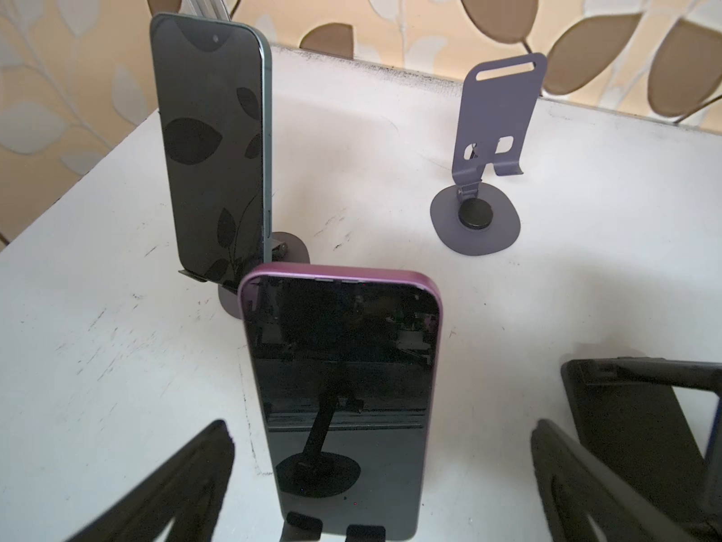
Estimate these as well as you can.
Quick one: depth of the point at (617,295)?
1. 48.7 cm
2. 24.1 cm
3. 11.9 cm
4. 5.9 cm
2

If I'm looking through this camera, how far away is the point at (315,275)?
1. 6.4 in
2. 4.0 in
2

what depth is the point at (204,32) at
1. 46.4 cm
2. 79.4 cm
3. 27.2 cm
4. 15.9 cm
4

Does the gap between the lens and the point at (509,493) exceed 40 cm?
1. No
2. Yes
1

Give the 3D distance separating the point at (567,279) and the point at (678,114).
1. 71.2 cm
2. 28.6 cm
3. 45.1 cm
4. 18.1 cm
2

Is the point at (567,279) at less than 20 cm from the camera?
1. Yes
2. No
2

